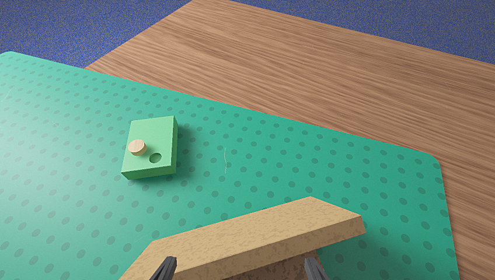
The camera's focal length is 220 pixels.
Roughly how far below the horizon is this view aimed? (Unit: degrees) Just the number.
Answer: 54
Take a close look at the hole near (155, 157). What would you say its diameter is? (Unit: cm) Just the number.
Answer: 1.2
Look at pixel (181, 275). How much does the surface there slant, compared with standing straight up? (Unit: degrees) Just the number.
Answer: 60
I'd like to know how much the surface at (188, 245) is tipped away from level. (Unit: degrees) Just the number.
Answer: 59
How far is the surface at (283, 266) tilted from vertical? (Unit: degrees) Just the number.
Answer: 90
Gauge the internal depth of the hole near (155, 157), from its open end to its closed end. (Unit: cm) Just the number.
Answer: 0.4
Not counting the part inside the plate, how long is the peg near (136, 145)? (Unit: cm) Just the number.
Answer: 0.7
